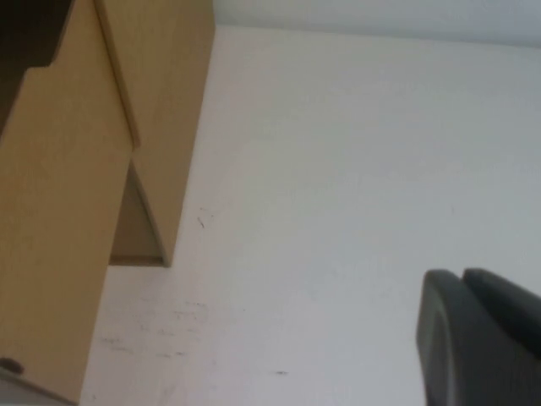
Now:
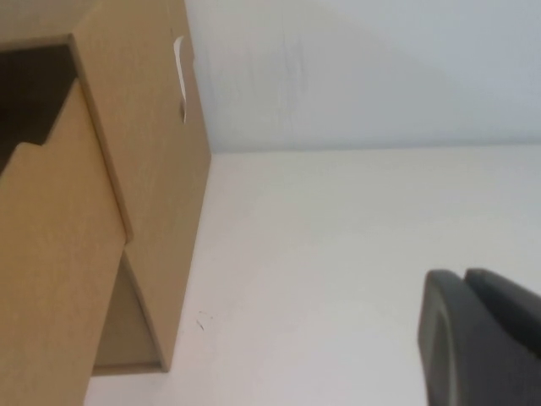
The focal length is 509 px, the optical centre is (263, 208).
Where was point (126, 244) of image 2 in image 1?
[133, 151]
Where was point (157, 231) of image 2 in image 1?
[162, 130]
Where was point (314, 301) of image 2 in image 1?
[316, 207]
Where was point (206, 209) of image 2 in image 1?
[209, 93]
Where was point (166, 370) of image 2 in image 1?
[168, 266]
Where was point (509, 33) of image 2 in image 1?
out of view
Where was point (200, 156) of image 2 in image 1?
[205, 32]
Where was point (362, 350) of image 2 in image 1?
[360, 261]
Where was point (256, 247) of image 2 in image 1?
[260, 142]
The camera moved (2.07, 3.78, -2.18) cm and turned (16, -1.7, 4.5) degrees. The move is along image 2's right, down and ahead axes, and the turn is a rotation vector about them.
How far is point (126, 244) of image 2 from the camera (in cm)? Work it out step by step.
Match in image 1: (133, 151)
Lens distortion: small
Corrected for the turn = (133, 151) rotated by (-16, 1.7, -4.5) degrees = (149, 304)
Parallax in y = 304 − 244 = 60 px
Pixels from centre = 304 − 208 = 96 px
Depth = (focal length × move down − pixels from centre × move ahead) ÷ parallax = (509 × 3.78 − 96 × (-2.18)) ÷ 60 = (1924.02 − (-209.28)) ÷ 60 = 2133.3 ÷ 60 = 35.6 cm
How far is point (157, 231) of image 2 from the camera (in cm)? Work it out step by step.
Match in image 1: (162, 130)
Lens distortion: small
Corrected for the turn = (162, 130) rotated by (-16, 1.7, -4.5) degrees = (178, 281)
Parallax in y = 281 − 231 = 50 px
Pixels from centre = 281 − 208 = 73 px
Depth = (focal length × move down − pixels from centre × move ahead) ÷ parallax = (509 × 3.78 − 73 × (-2.18)) ÷ 50 = (1924.02 − (-159.14)) ÷ 50 = 2083.16 ÷ 50 = 41.7 cm
